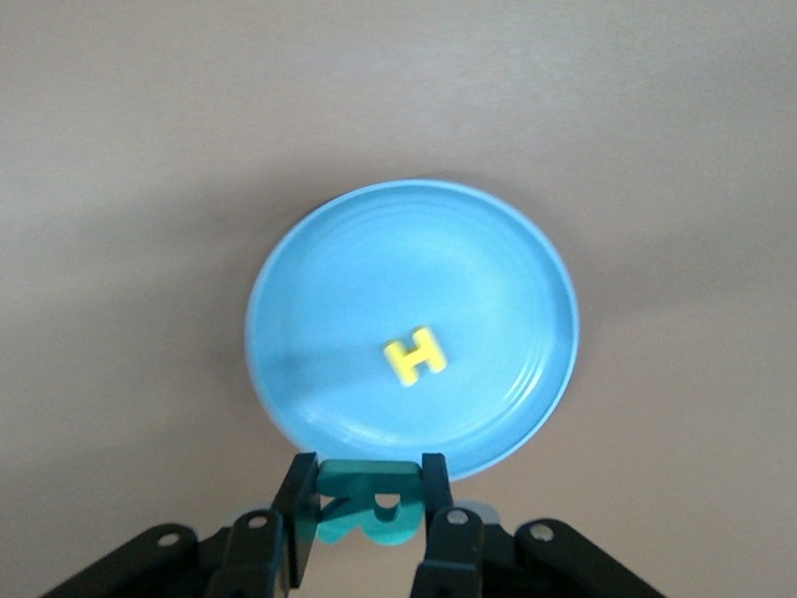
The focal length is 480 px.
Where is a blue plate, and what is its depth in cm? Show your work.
Position in the image: (396, 258)
Edges: (251, 298), (575, 349)
Span in the image = √((575 − 251)² + (349 − 298)²) = 328 px
Actual span ≈ 19.6 cm
Distance = focal length × actual span / span in the image = 480 × 19.6 / 328 = 28.7 cm
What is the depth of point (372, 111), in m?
0.270
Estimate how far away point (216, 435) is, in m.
0.333
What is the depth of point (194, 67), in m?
0.261
